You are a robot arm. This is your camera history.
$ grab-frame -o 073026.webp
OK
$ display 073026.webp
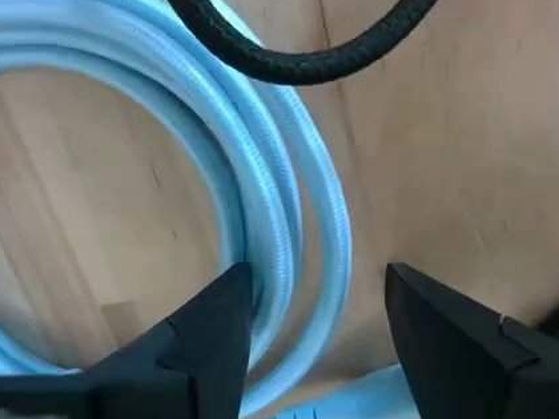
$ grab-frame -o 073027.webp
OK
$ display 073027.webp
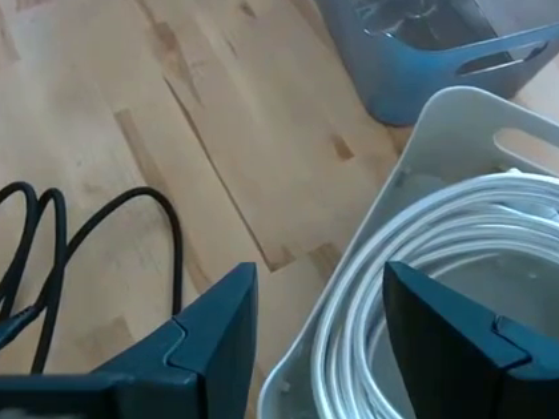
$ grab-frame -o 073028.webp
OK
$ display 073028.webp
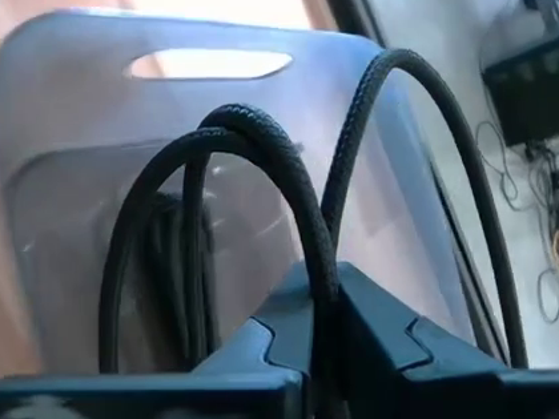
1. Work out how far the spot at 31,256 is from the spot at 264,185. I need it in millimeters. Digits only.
108
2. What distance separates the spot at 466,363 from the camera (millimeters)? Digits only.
60
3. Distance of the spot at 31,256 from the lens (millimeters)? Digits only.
152
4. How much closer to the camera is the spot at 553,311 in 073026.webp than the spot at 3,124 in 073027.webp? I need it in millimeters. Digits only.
209
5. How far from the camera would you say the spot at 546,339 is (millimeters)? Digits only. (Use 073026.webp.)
67
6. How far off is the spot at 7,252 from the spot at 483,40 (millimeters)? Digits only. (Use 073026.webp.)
132
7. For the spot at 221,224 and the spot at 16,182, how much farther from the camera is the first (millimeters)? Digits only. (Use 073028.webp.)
46
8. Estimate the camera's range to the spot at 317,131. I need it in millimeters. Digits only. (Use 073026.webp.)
95
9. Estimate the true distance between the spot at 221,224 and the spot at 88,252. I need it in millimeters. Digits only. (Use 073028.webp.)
59
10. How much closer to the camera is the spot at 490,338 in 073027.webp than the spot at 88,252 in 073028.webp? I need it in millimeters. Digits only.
96
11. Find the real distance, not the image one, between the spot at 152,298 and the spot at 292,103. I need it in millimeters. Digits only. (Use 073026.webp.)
66
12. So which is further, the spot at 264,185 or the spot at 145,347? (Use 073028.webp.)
spot at 264,185
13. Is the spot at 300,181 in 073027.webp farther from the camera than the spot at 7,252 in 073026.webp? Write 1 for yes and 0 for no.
1
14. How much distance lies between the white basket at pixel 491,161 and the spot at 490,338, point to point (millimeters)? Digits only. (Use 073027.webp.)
198
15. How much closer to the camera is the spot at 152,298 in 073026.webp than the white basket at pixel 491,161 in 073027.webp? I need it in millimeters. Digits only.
121
